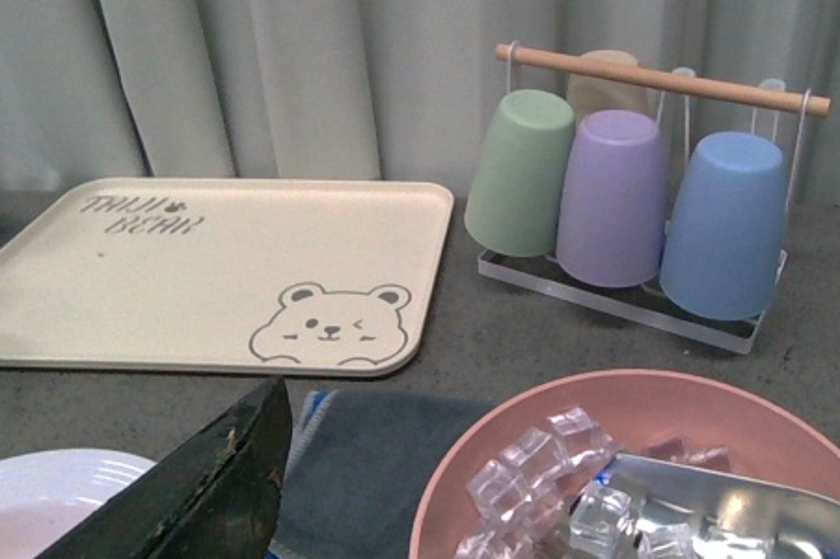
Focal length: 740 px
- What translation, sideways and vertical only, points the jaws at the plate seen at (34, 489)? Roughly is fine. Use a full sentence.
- In the wrist camera view, aligning the jaws with the plate seen at (34, 489) takes a move of 27 cm to the left and 25 cm down.
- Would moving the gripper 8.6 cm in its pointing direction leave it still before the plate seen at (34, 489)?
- Yes
